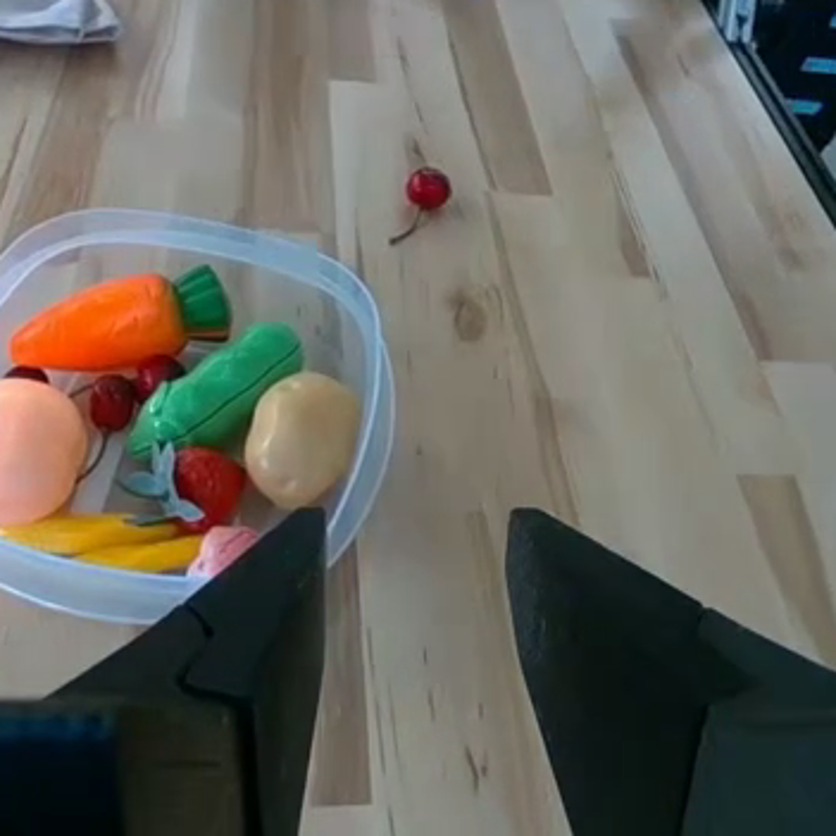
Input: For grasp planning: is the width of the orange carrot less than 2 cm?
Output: no
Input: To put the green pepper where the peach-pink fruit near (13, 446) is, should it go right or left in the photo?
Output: left
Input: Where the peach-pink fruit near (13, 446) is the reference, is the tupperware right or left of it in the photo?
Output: right
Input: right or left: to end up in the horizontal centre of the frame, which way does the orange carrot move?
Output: right
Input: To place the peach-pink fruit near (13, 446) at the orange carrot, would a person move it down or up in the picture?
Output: up
